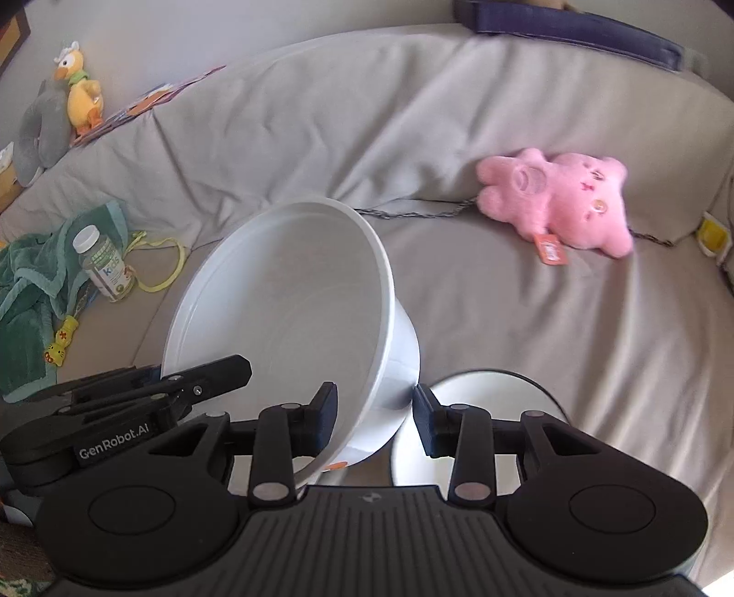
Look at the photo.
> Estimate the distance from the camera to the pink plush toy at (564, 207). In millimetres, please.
396 mm
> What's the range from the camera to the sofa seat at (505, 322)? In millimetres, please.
377 mm
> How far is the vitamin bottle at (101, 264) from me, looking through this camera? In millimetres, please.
486 mm
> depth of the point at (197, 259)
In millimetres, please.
593 mm
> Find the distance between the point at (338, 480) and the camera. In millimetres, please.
305 mm
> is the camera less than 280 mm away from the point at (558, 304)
no
